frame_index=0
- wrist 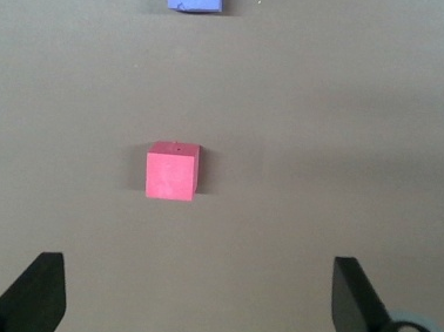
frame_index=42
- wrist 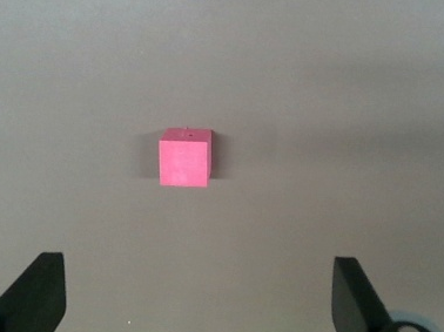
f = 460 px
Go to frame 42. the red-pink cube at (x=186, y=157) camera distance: 565 millimeters.
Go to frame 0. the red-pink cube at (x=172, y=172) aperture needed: 67 millimeters.
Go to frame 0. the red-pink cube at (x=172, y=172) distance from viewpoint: 574 millimeters.
